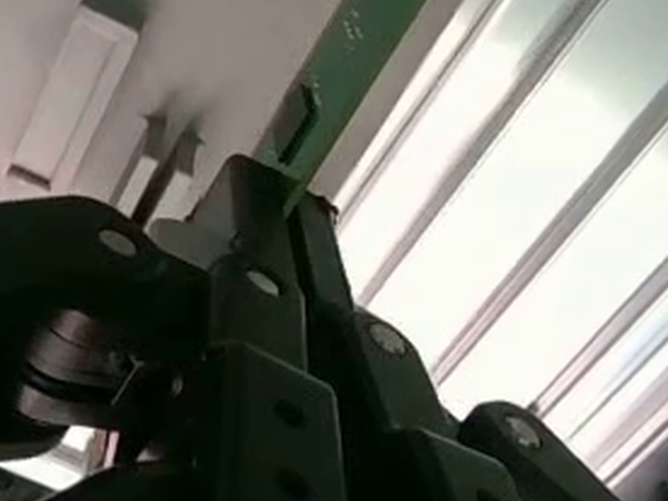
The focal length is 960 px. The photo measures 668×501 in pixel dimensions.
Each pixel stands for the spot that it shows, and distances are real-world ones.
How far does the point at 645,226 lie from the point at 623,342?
4.4 cm

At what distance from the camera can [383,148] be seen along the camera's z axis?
0.290m

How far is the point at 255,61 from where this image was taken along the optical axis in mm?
264

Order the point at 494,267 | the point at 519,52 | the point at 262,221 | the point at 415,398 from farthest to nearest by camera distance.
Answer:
the point at 494,267, the point at 519,52, the point at 262,221, the point at 415,398

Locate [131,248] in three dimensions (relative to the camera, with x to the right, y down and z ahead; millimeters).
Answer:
(-25, 0, 117)

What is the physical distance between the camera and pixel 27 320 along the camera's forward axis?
0.103 metres

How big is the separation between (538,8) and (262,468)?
0.215 m

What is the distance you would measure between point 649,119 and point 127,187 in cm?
15.2

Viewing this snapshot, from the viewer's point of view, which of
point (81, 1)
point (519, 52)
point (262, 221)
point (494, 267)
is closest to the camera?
point (262, 221)

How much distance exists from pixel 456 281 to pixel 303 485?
233mm

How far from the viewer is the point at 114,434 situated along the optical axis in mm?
116

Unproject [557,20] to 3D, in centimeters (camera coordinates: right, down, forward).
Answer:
(6.0, -6.3, 27.4)

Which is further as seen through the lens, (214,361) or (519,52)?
(519,52)

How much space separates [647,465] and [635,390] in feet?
0.115

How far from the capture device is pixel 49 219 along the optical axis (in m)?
0.111

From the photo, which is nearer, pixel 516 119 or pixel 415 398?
pixel 415 398

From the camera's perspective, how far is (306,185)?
167mm

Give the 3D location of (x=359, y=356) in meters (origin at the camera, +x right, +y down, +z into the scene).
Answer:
(0.003, 0.014, 0.127)

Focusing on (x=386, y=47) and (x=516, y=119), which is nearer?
(x=386, y=47)

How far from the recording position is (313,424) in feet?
0.313

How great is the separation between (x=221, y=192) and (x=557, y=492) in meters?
0.073

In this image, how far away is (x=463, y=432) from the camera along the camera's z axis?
0.127 m

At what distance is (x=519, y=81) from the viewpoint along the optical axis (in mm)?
282
